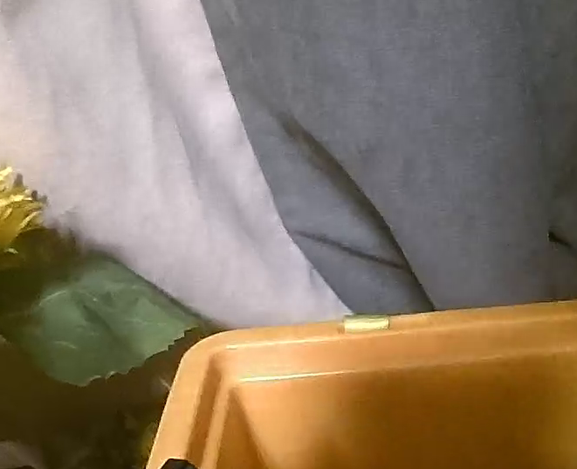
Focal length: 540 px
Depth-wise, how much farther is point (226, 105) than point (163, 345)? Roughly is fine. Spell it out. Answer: Six centimetres.
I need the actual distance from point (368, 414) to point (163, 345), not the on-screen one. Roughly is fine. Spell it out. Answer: Ten centimetres.
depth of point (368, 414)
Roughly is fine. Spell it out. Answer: Twenty-three centimetres.
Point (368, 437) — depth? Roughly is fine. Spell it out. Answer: Twenty-three centimetres.
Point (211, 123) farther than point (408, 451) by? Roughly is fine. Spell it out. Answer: Seven centimetres.
